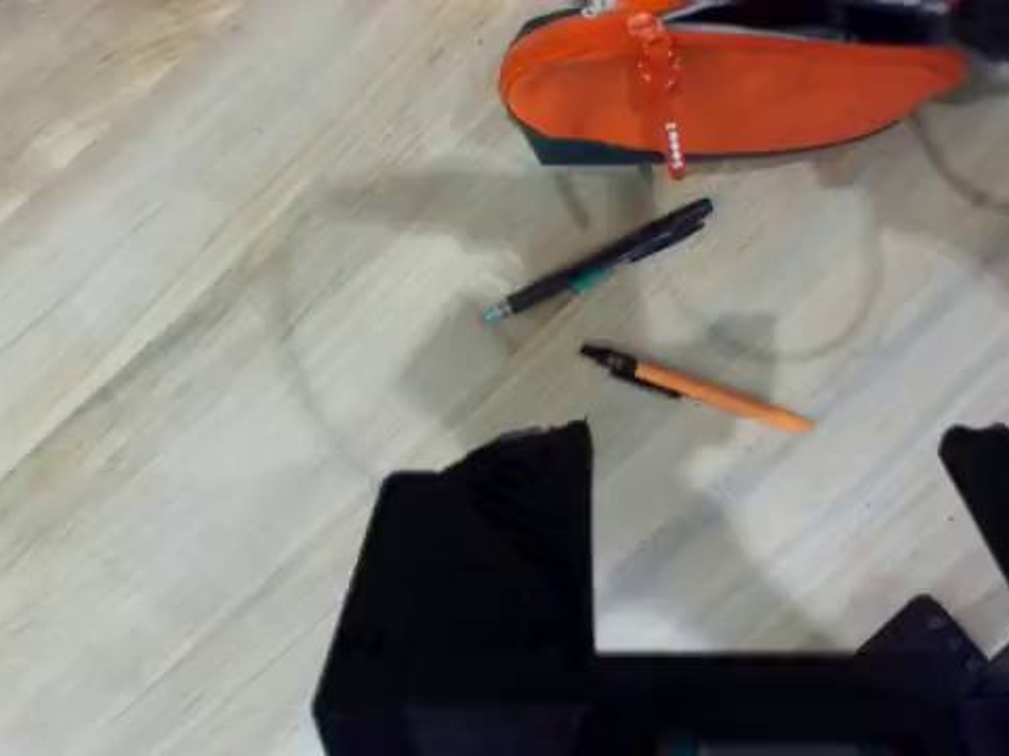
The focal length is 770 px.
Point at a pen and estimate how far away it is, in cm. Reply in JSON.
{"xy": [635, 370], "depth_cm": 43.8}
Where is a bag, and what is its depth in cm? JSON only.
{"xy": [669, 82], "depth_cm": 34.4}
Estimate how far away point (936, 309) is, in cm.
46.4
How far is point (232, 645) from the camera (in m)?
0.441
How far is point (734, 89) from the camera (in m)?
0.355
